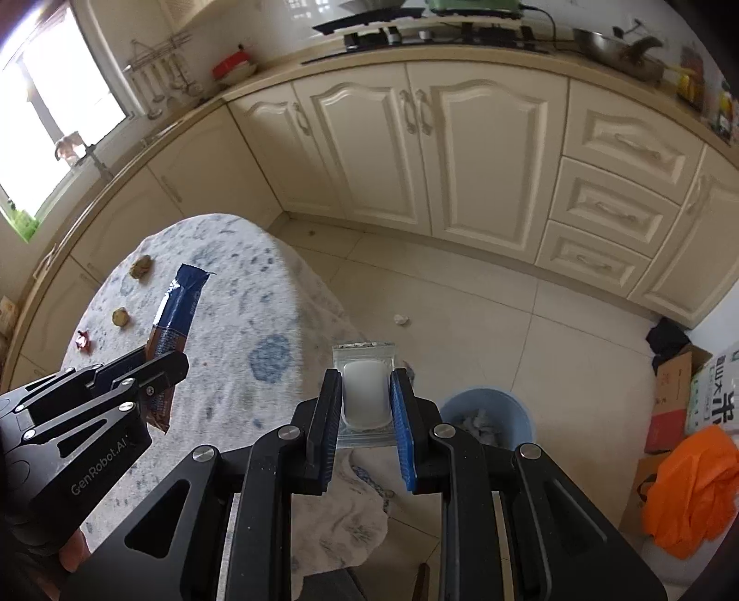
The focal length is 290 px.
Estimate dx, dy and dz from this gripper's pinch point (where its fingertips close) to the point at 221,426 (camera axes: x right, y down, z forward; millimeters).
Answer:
(-106, 54, 49)

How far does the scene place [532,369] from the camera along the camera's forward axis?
2.537 feet

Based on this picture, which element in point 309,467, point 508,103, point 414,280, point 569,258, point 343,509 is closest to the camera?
point 309,467

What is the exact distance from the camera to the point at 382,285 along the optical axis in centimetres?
108.6

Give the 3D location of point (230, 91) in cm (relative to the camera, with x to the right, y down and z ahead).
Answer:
(-56.3, -90.2, 86.7)

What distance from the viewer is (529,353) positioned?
0.803 m

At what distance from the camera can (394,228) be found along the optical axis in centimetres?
112.7

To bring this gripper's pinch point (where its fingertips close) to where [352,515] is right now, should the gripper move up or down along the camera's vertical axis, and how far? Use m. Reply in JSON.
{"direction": "down", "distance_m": 0.175}

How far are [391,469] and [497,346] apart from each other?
1.656ft

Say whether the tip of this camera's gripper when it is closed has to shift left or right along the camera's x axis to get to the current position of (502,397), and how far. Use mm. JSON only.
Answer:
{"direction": "right", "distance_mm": 311}

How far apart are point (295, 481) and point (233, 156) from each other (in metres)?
1.308

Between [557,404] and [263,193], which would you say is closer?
[557,404]

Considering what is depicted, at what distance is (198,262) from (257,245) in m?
0.088

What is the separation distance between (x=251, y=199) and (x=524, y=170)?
3.728 feet

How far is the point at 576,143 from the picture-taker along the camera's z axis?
0.461 m

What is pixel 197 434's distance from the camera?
0.178 meters

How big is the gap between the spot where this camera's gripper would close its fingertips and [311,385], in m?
0.076

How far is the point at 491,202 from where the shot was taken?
0.779 meters

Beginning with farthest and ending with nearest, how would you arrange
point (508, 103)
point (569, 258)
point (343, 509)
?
point (569, 258) → point (508, 103) → point (343, 509)

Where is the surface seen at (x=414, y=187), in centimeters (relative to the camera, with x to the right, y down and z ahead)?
(17.4, -38.8, 89.4)

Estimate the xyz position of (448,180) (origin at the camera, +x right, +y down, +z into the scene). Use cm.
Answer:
(26.2, -37.9, 79.8)

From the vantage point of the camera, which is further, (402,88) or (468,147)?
(468,147)

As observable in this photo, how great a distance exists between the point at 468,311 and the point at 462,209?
348 mm

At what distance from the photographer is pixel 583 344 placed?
75.7 cm

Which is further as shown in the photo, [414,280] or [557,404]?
[414,280]

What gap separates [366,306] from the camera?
105.5cm

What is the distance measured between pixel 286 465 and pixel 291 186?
1.322 meters
